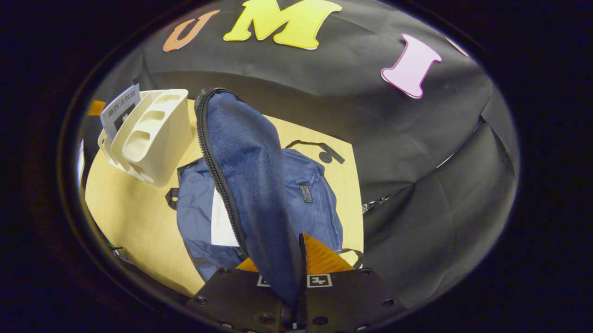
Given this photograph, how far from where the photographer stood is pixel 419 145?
49.2cm

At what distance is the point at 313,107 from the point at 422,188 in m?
0.680

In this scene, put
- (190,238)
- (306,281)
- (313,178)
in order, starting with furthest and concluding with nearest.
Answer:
1. (313,178)
2. (190,238)
3. (306,281)

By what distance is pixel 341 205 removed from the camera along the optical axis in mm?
447

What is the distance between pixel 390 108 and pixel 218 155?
1.914 ft

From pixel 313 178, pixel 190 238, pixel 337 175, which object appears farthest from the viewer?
pixel 337 175

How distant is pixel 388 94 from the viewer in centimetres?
36.3

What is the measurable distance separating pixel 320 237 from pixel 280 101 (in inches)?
20.91

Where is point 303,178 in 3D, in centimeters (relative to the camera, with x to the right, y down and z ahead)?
(2.4, -0.6, 37.8)

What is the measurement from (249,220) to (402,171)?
2.558ft

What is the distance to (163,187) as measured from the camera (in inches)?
12.01

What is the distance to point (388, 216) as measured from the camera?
709 mm

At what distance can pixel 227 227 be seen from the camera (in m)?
0.278

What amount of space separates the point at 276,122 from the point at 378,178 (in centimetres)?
58.4

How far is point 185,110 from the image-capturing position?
297 millimetres

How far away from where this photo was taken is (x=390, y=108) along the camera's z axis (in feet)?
1.355

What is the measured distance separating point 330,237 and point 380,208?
0.614 meters

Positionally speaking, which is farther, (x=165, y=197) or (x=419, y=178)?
(x=419, y=178)

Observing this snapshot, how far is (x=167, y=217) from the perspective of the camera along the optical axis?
0.273 m

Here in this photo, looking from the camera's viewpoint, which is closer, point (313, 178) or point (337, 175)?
point (313, 178)

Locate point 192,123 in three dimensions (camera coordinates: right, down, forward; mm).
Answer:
(-392, -254, 458)

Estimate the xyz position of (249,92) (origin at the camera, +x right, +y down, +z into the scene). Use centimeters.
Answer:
(-17.1, -38.9, 48.5)

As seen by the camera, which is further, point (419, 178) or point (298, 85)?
point (419, 178)
